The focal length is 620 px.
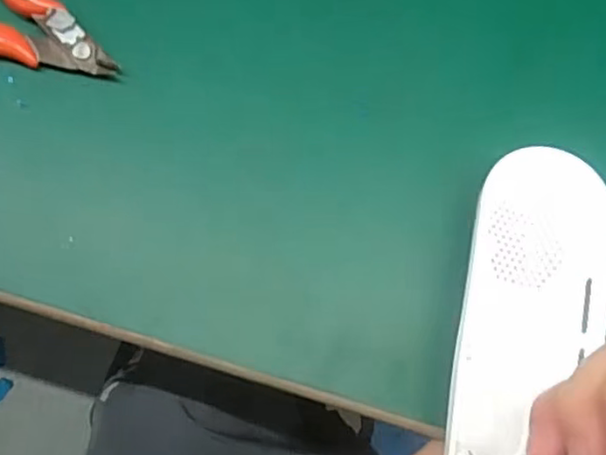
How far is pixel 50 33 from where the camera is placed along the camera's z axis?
255mm

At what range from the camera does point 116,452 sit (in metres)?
0.417

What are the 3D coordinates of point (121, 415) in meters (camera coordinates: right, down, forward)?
(-0.134, 0.137, 0.432)

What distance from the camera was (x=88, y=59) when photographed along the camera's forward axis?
0.842 ft

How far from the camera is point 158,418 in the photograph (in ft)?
1.390

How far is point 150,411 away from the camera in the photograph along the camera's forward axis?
16.83 inches

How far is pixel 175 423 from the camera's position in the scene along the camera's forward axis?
42.1 centimetres

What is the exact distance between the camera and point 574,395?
0.206m

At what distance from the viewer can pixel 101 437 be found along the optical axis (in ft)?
1.403

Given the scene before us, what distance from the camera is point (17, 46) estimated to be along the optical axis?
0.251 m

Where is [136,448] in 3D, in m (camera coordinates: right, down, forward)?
(-0.118, 0.155, 0.416)

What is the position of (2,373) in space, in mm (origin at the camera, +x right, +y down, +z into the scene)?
(-489, 236, 935)
